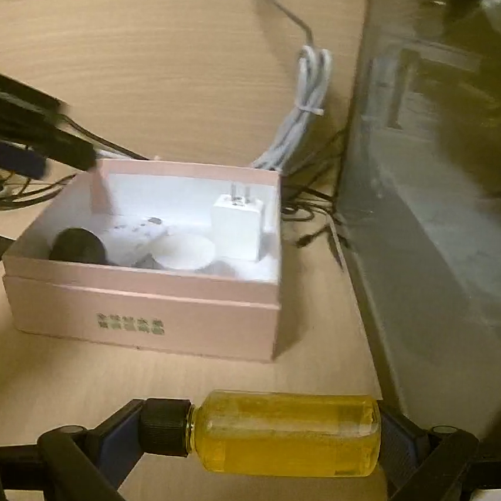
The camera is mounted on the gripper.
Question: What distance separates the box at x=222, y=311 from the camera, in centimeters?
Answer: approximately 28.5 cm

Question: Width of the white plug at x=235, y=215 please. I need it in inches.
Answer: approximately 1.9 in

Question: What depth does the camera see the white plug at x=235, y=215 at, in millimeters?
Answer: approximately 383 mm

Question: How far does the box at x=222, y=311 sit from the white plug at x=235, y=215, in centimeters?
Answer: approximately 13.0 cm

